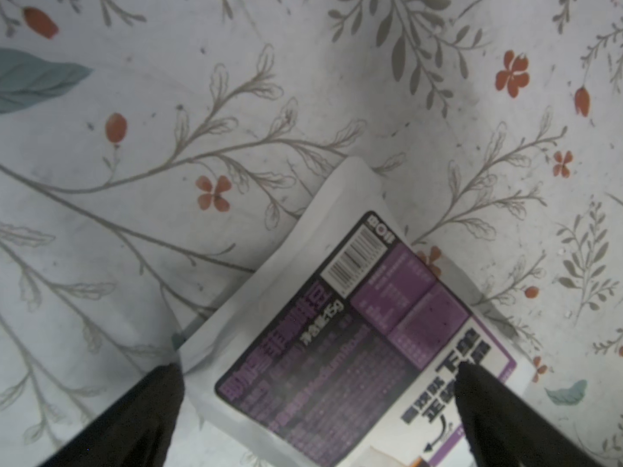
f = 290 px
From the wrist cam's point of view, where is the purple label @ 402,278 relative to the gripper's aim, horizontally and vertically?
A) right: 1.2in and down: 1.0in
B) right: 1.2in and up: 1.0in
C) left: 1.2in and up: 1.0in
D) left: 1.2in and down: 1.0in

B) right: 1.2in and up: 1.0in

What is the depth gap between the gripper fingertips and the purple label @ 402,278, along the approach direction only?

0.7in

